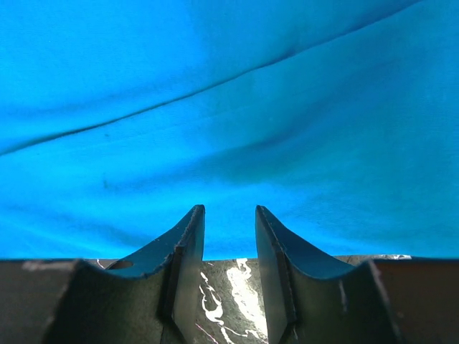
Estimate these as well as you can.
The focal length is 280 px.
lateral correction for the turquoise cloth near (311, 110): right
fingertip approach distance the turquoise cloth near (311, 110): 2.9 centimetres
